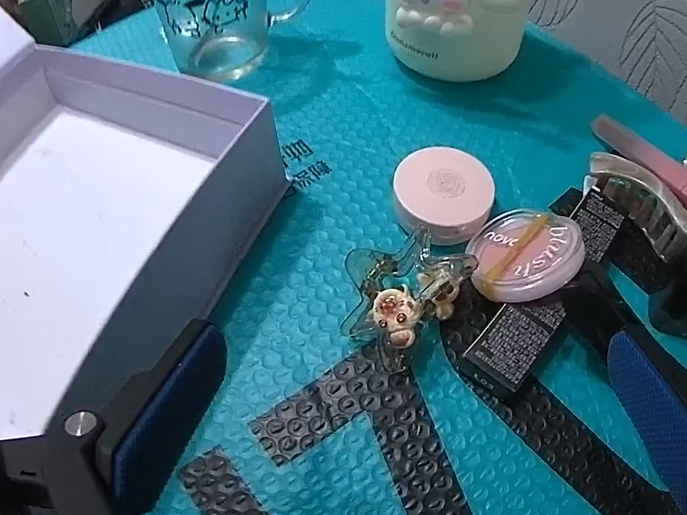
To tow the blush compact near (524, 256) further from the centre of the photo, which side of it should the rope be tied to, left or right? right
Seen from the camera, does reaching the charm near (403, 298) from its left put the hand between the blush compact near (524, 256) and the charm near (403, 298)? no
Turning the photo upside down by spinning it 180 degrees, on which side would the black carton near (513, 343) appear, right or left? left
